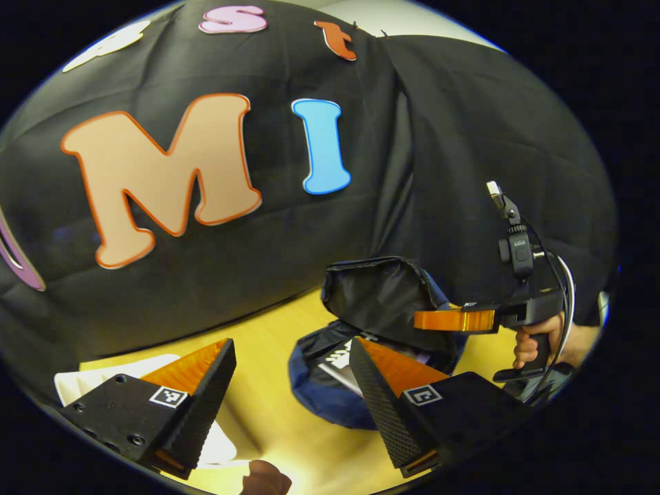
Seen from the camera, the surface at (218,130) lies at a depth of 32.9 cm.
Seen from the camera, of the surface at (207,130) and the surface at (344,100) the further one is the surface at (344,100).
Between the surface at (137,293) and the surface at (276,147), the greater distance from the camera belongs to the surface at (276,147).
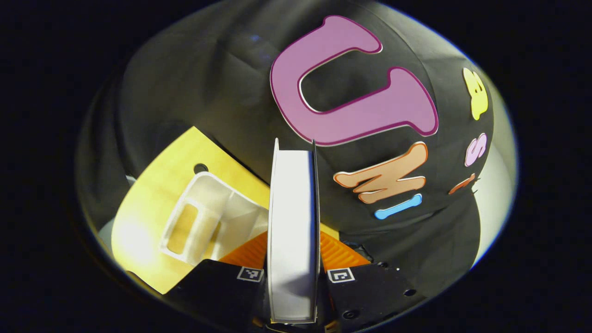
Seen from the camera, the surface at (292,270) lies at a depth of 8.2 cm.
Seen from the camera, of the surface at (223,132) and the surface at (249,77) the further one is the surface at (223,132).
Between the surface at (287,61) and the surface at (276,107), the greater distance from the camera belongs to the surface at (276,107).
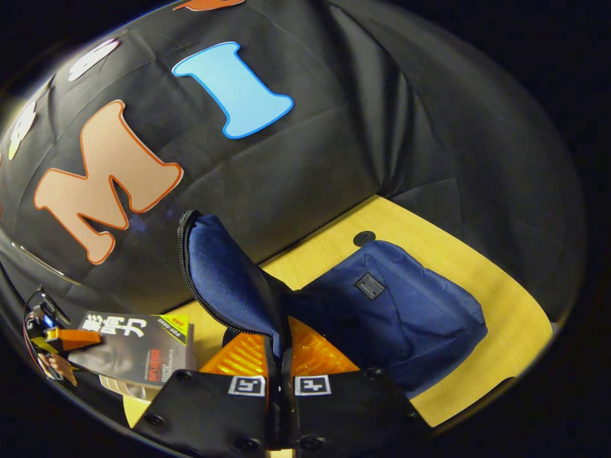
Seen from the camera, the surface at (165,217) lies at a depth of 36.2 cm.
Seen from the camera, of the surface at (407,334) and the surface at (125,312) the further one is the surface at (125,312).
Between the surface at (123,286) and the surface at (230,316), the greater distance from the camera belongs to the surface at (123,286).
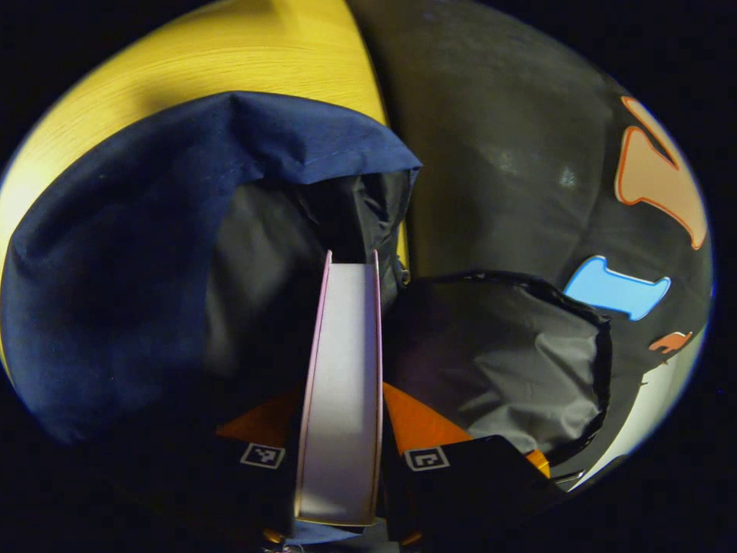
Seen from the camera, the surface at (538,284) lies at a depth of 16.5 cm.
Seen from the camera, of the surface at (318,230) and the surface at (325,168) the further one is the surface at (318,230).
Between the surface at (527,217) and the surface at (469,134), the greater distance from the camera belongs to the surface at (527,217).
